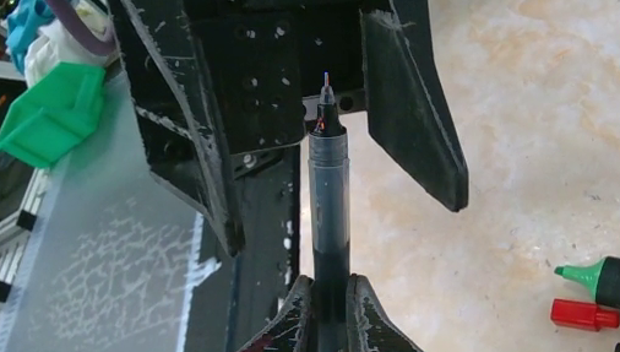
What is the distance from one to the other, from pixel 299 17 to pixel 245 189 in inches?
14.01

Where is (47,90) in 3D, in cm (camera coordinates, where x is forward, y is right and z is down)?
(92.6, -43.5, -14.1)

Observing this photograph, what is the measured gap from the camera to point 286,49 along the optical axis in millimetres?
198

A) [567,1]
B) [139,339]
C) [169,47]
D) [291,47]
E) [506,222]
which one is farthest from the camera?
[139,339]

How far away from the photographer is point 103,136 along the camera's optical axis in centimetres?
84.8

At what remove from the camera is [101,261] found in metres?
0.65

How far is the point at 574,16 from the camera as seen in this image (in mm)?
393

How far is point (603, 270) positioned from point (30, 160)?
903mm

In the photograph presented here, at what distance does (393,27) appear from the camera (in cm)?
16.0

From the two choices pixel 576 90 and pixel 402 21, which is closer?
pixel 402 21

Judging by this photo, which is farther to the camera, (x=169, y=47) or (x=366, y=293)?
(x=169, y=47)

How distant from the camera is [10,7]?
4.505 feet

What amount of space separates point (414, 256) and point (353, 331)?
279mm

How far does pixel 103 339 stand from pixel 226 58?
1.520 feet

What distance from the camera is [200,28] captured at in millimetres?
190

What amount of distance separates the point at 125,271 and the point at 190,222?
0.341 ft

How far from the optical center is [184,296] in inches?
20.07

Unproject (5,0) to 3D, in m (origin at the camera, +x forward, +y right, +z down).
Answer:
(1.380, -0.740, -0.425)

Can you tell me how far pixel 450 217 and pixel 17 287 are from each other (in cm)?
65.6

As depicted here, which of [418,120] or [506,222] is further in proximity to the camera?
[506,222]

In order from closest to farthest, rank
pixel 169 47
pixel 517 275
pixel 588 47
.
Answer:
pixel 169 47, pixel 517 275, pixel 588 47

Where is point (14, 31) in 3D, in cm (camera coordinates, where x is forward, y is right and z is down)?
(101.5, -53.2, -25.9)

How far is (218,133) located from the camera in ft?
0.46
